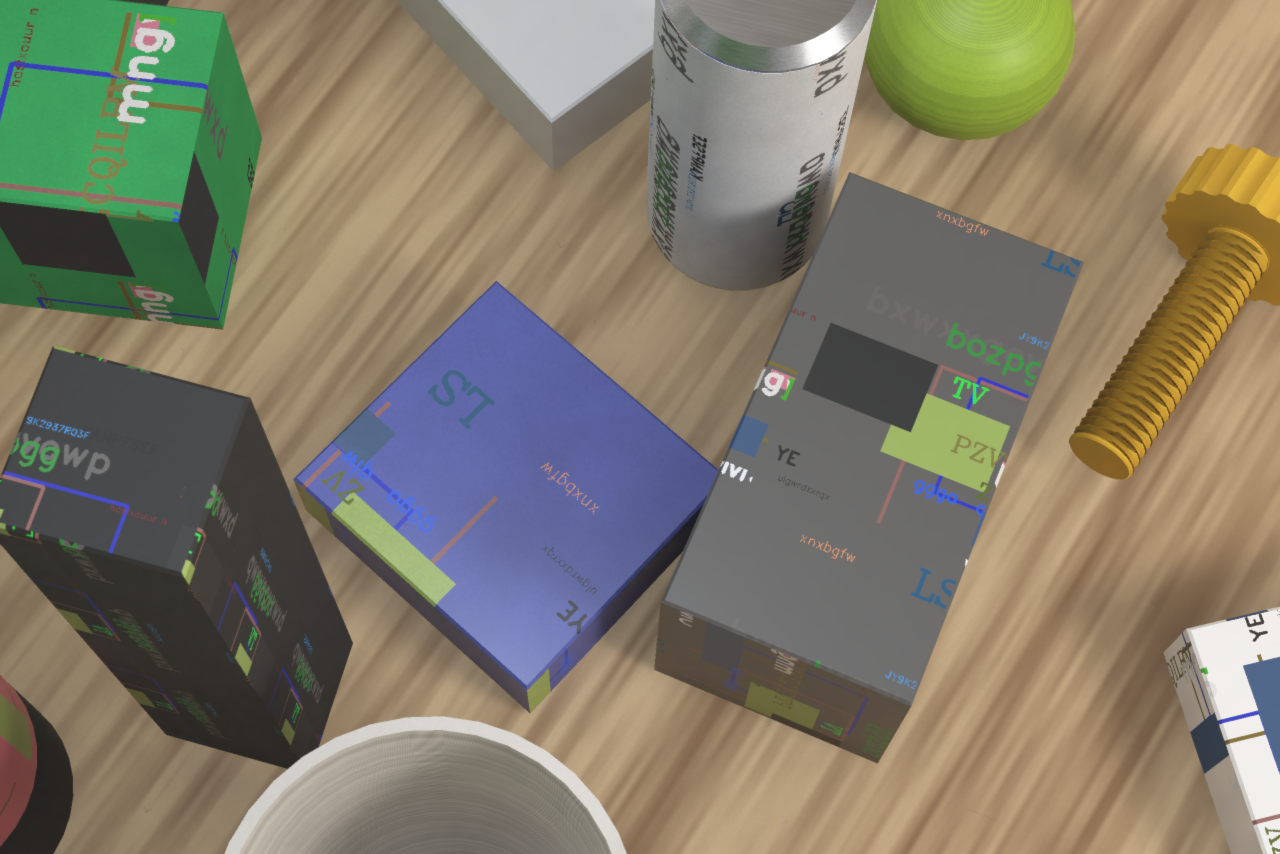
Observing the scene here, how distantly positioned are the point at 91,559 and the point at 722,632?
0.172 metres

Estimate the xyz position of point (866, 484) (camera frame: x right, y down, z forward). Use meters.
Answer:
(0.056, 0.014, 0.537)

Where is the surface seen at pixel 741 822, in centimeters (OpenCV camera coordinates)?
(2.7, 10.5, 57.6)

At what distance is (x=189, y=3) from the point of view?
2.164 ft

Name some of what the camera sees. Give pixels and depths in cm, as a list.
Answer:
- bolt [1199,306]: 59.5 cm

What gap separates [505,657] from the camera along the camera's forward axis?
1.843 ft

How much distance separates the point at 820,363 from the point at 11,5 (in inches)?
9.23

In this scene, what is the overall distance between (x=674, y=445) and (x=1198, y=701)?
15.4cm

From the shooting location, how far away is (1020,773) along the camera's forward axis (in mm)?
582

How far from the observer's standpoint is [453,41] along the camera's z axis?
63.9 cm

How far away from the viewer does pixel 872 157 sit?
2.117 ft

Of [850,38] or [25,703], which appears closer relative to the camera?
[850,38]

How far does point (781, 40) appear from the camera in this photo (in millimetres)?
505

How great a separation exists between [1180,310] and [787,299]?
11.1 cm

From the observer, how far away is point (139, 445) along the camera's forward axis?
41.3 cm

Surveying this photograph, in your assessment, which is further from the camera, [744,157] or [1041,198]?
[1041,198]

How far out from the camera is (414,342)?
24.49 inches

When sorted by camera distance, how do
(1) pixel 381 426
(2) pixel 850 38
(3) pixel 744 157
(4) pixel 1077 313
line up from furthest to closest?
(4) pixel 1077 313, (1) pixel 381 426, (3) pixel 744 157, (2) pixel 850 38
